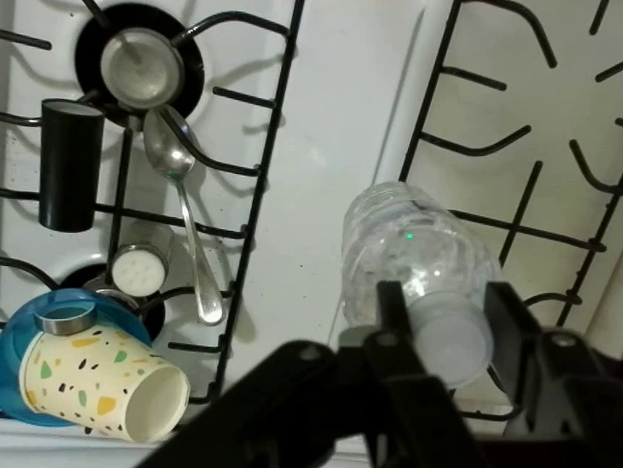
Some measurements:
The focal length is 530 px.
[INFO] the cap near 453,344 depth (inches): 6.3
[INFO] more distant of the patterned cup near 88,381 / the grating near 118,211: grating
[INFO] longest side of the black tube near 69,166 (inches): 3.9
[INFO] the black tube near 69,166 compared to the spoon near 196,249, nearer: black tube
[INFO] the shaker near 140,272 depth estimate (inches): 16.7
